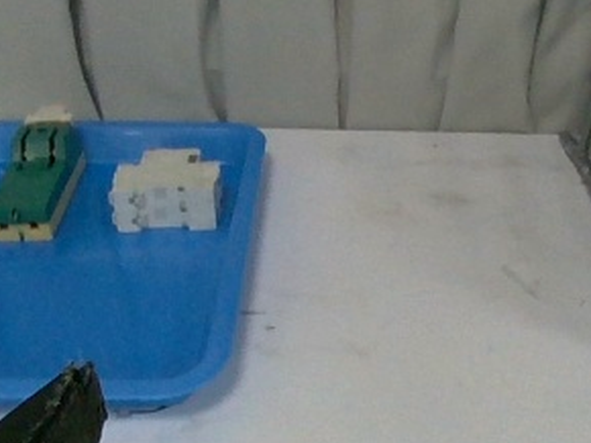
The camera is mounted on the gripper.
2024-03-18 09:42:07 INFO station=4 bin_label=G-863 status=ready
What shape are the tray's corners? Rounded
How far away does the green-and-cream block at (35, 186) sit from the point where this was shot? Roughly is fine. Around 61 cm.
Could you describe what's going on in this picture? A blue tray sits on the left of a scuffed white surface, holding a green-and-cream block and a white block that look like electrical parts. The right side of the surface is bare, and a pale grey curtain hangs behind. A dark shape, probably part of the gripper, pokes in at the lower left.
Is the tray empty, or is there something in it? It isn't empty, but much of its surface is clear.
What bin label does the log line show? The bin label in the log is G-863.
